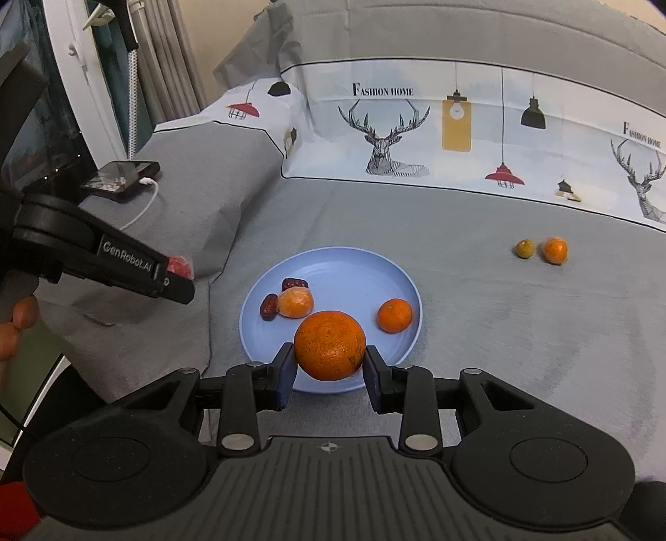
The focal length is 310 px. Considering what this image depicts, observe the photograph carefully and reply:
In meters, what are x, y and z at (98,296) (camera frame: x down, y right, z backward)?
(0.018, -0.241, -0.256)

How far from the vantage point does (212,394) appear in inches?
3.43

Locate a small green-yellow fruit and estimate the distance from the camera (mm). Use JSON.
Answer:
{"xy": [525, 249], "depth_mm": 365}

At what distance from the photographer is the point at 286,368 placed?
0.113 m

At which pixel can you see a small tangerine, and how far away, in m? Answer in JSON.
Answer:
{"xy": [555, 250], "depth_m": 0.343}

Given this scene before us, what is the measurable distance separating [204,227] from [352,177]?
31.4 cm

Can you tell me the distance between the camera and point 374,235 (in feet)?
1.467

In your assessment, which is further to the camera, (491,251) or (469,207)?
(469,207)

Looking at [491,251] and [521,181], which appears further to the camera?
[521,181]

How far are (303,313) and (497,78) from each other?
57.8 centimetres

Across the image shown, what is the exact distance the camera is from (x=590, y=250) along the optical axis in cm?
35.8

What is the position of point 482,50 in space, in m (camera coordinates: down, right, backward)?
(-0.453, 0.298, -0.437)

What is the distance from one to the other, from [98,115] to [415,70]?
1018 millimetres

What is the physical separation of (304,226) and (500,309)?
31.0cm

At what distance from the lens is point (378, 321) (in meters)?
0.327

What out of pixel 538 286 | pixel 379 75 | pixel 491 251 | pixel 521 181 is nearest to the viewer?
pixel 538 286

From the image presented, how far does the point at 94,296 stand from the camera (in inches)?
9.97

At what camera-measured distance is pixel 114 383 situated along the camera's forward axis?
23.5cm

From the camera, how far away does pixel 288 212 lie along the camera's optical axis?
0.513 metres
